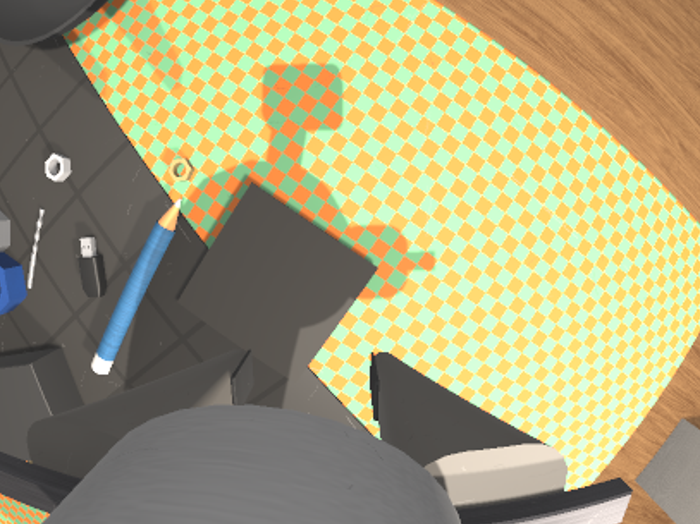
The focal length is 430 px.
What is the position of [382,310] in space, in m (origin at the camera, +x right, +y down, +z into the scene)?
(0.019, 0.028, 0.252)

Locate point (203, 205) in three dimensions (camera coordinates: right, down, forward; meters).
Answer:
(-0.086, -0.032, 0.243)

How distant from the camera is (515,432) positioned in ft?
0.234

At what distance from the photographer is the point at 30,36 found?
0.196 m

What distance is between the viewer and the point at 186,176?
23.4 cm

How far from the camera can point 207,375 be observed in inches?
4.27

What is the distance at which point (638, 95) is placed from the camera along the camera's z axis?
110.2 cm

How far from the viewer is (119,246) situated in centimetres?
24.5

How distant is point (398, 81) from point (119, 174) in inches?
7.04

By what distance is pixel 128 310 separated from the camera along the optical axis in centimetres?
23.9

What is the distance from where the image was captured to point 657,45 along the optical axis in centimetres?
107.1

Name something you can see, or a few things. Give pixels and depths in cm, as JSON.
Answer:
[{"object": "nut", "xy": [174, 170], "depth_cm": 23.6}, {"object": "marker", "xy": [135, 289], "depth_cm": 23.6}, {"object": "tile", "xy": [276, 284], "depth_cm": 24.5}, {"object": "plug", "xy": [92, 268], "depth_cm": 23.6}]
